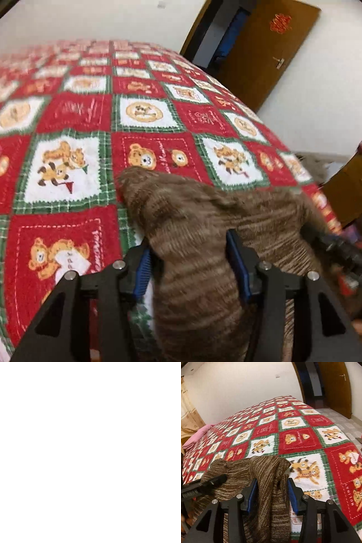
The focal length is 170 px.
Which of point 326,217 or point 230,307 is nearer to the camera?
point 230,307

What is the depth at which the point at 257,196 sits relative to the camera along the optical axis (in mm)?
136

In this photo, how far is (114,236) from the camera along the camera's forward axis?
10.6 cm

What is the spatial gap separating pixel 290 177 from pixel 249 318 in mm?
252

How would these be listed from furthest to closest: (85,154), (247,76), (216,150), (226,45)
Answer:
(226,45)
(247,76)
(216,150)
(85,154)

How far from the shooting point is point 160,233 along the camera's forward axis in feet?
0.313

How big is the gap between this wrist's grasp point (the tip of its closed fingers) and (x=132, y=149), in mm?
97

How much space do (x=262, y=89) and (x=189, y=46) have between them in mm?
2121

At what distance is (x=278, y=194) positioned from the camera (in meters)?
0.143

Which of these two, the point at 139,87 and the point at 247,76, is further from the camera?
the point at 247,76

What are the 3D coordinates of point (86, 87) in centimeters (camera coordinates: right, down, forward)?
(-15.3, -15.2, 21.3)

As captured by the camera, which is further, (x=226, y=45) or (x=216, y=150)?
(x=226, y=45)

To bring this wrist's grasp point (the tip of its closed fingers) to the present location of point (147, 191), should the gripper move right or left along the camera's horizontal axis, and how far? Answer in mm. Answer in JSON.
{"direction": "left", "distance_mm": 28}

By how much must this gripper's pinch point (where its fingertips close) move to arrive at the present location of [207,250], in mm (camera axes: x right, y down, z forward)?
(9, -3, -41)

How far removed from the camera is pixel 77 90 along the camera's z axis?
0.659ft

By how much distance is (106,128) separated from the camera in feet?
0.556

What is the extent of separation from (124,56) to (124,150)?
0.436 metres

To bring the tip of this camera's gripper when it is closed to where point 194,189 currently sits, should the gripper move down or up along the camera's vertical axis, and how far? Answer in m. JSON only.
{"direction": "up", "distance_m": 0.036}

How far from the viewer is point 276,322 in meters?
0.037

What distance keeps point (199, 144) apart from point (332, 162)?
1.591m

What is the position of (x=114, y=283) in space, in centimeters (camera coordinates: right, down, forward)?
(-3.0, 4.5, 6.2)

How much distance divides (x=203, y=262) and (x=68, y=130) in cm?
17.8

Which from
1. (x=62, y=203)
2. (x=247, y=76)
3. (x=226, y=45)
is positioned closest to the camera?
(x=62, y=203)

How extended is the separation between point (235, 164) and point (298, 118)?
5.767 feet

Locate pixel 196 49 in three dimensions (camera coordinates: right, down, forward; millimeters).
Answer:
(288, -2776, 2788)

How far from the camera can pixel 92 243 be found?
96 millimetres

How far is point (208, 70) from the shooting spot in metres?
3.256
